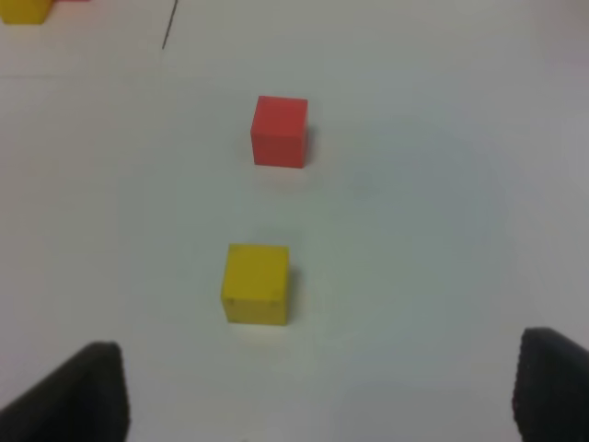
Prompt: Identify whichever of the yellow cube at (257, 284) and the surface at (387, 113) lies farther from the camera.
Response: surface at (387, 113)

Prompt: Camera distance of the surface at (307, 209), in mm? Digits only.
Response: 447

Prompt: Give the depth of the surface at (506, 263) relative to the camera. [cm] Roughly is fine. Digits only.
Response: 42

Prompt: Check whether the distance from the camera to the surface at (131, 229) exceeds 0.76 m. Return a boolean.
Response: False

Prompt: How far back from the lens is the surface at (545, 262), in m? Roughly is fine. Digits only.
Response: 0.42

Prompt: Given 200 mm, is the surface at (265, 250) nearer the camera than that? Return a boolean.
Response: False

